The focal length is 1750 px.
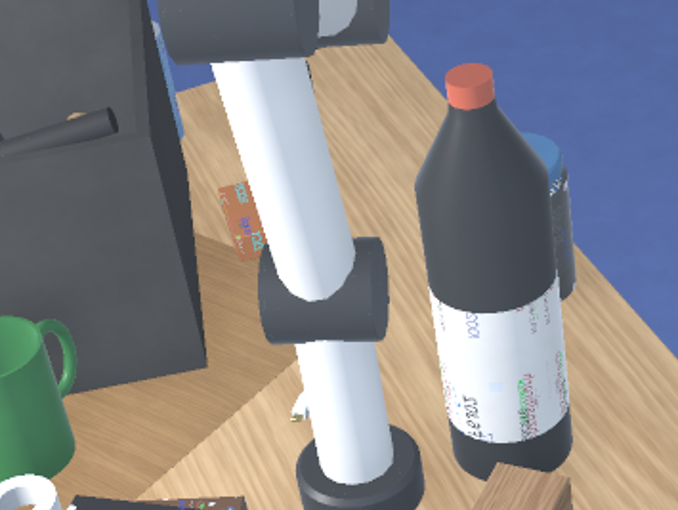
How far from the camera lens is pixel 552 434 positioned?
1.228 m

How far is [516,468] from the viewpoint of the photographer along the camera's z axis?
3.914 feet

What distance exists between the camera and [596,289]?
4.625 feet

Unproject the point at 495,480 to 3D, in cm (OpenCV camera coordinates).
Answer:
(10.7, 15.4, 118.7)

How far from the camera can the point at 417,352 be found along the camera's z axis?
137.8 cm

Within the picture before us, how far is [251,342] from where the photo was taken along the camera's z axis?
1.420 metres

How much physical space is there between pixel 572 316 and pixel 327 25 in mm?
390

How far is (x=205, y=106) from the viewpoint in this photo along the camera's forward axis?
174.4 centimetres

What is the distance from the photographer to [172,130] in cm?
154.9

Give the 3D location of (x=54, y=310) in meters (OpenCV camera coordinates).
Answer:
(-0.220, 0.043, 1.352)

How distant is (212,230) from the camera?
1562mm

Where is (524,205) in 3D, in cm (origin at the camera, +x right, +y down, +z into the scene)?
(11.8, -3.2, 111.2)

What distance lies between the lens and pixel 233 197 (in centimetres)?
155.2
